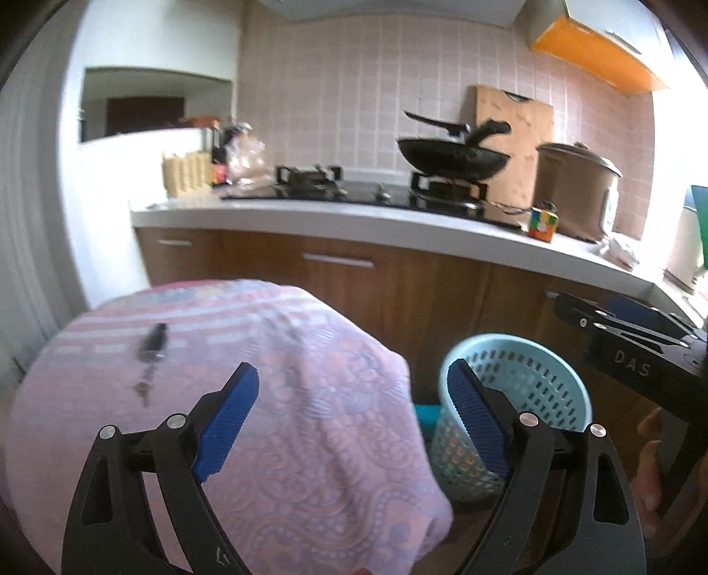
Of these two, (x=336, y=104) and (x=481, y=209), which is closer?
(x=481, y=209)

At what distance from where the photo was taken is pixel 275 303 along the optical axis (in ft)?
1.320

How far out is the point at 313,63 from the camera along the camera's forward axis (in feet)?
2.600

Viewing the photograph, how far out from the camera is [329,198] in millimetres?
563

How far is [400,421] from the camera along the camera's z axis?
25.1 centimetres

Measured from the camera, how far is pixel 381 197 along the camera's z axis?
1.878 feet

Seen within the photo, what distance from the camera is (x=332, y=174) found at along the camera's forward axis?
755 mm

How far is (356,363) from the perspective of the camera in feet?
1.043

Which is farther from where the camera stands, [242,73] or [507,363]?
[242,73]

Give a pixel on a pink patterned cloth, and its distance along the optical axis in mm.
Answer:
[265,419], 236 mm

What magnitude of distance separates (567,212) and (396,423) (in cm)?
65.7

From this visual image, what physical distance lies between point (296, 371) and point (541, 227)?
1.609 ft

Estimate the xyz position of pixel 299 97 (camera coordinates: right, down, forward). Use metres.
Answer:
(-0.224, -0.796, 0.878)

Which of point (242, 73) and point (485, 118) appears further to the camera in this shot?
point (242, 73)

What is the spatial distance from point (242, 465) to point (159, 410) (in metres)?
0.115

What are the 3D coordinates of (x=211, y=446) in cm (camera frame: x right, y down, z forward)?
(-4.5, 4.8, 6.8)

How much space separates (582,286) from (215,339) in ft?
2.166

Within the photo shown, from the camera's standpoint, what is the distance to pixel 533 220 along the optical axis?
427 mm
